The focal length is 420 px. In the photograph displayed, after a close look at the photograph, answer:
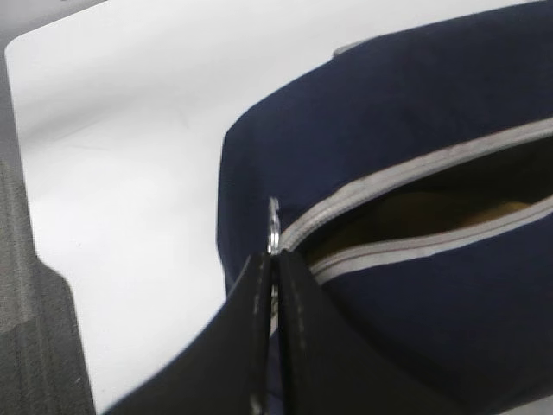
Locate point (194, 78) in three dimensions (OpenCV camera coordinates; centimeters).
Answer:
(-10.5, -14.3, 53.7)

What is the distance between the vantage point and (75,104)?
537 millimetres

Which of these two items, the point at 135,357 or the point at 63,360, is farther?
the point at 63,360

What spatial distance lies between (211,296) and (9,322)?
115.3cm

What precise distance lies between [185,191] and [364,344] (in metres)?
0.374

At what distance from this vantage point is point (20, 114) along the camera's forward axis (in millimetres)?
538

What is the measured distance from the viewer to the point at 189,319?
34.9 centimetres

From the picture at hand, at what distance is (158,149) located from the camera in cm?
47.2

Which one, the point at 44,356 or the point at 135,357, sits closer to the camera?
the point at 135,357

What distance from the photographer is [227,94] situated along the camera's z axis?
51.0 centimetres

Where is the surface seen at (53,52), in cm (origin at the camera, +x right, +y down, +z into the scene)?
(-32.3, -20.0, 61.3)

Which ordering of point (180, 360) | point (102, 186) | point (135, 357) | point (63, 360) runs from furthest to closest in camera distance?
point (63, 360) > point (102, 186) > point (135, 357) > point (180, 360)

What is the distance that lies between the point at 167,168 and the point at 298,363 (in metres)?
0.406

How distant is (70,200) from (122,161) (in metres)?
0.066

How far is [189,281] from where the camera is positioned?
0.371 metres

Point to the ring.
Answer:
(274,226)

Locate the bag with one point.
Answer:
(389,113)

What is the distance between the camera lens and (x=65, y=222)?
0.426 meters

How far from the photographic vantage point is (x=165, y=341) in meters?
0.341
